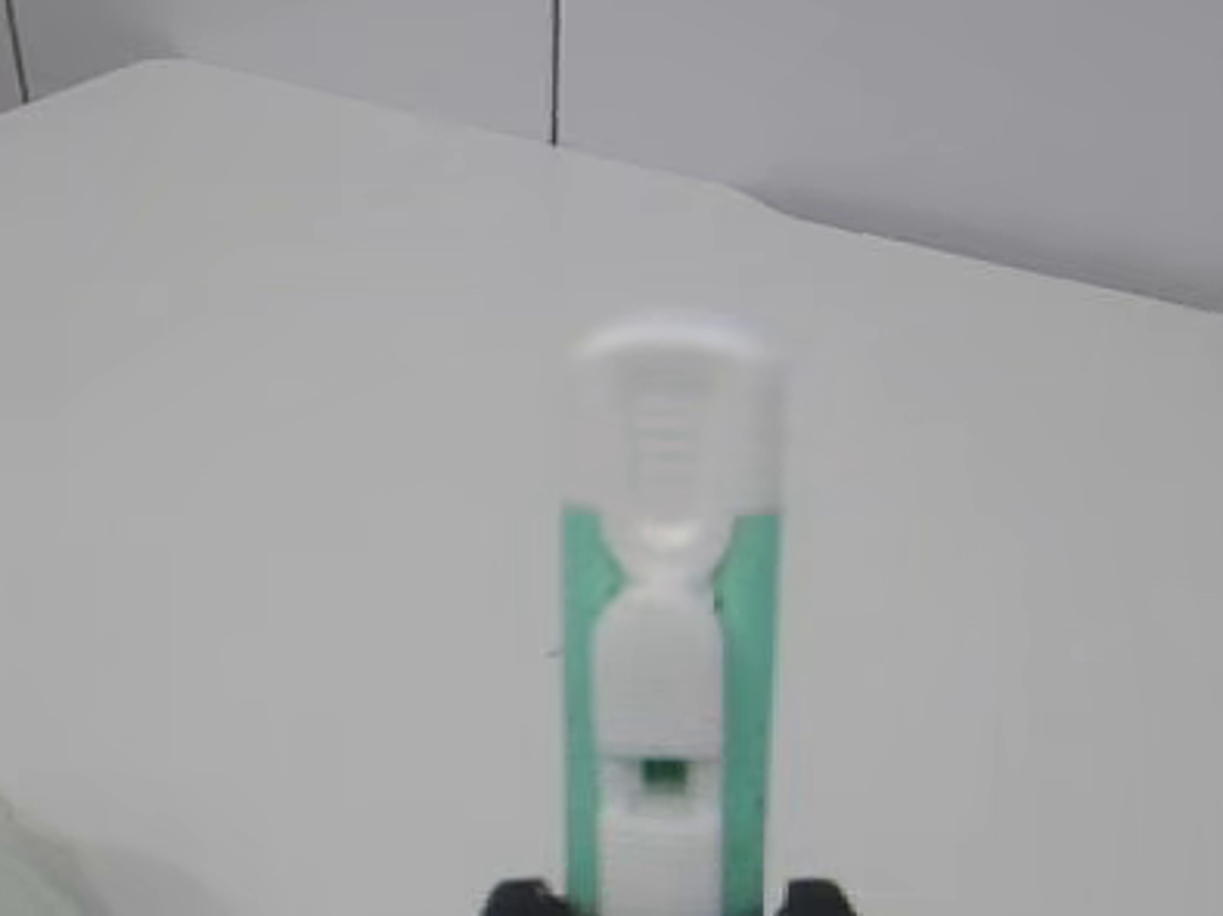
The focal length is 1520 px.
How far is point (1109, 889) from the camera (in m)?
0.442
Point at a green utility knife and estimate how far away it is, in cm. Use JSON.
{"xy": [675, 439], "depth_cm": 9.8}
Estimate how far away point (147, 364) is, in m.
0.678
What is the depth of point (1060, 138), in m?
0.790
